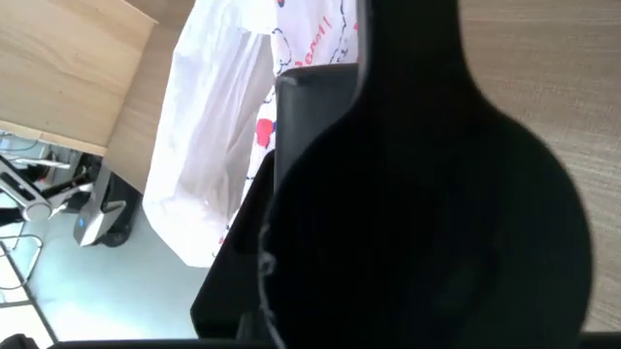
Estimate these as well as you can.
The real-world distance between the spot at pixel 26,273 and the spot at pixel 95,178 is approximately 1.40 meters.
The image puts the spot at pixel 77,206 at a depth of 1.79 meters.
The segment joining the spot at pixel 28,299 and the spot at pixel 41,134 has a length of 2.49 meters.
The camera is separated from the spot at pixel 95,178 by 1.74 meters.
